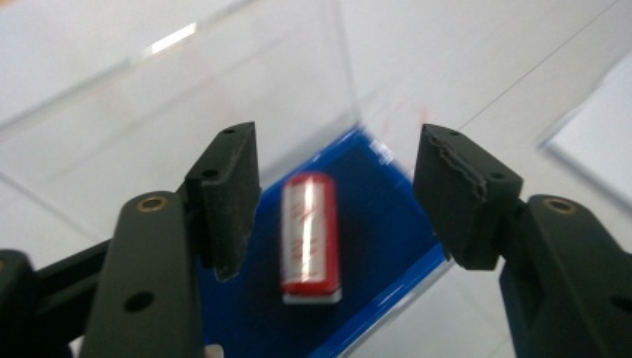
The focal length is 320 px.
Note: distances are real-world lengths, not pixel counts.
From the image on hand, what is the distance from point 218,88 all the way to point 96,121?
0.080 metres

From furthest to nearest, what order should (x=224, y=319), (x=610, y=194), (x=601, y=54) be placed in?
(x=601, y=54), (x=610, y=194), (x=224, y=319)

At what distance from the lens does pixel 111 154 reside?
0.645 feet

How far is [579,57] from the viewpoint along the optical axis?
220 millimetres

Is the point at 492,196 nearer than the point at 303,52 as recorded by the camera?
Yes

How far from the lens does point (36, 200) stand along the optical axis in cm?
18.5

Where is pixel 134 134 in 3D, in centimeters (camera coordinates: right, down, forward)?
(-11.4, -2.8, 20.2)

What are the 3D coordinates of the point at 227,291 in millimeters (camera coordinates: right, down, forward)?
(-42, 52, 151)

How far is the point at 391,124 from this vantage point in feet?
0.664

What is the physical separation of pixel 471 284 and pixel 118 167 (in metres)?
0.209

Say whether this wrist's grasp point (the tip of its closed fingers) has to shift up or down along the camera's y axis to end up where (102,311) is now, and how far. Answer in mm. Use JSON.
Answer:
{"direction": "down", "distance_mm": 25}

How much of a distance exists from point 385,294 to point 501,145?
4.67 inches

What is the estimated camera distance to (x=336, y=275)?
109mm

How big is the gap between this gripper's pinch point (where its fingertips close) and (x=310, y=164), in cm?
6.5

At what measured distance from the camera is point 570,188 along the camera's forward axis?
183 millimetres

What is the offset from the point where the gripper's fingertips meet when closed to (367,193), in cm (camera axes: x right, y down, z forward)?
(2.2, 1.2, 6.1)

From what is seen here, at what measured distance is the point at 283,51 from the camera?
0.745ft

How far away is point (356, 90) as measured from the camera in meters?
0.213

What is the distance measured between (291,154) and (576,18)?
0.231 metres

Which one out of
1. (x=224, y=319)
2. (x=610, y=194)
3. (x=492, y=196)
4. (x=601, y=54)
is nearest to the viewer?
(x=492, y=196)

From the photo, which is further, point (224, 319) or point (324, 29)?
point (324, 29)

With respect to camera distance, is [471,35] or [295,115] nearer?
[295,115]

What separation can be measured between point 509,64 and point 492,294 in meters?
0.153

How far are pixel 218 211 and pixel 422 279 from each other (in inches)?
4.36

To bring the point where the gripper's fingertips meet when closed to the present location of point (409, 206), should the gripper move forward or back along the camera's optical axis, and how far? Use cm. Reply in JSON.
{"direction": "forward", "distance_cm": 5.8}

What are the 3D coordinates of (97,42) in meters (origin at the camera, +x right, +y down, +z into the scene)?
(-0.159, -0.099, 0.233)

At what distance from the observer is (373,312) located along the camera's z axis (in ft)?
0.478
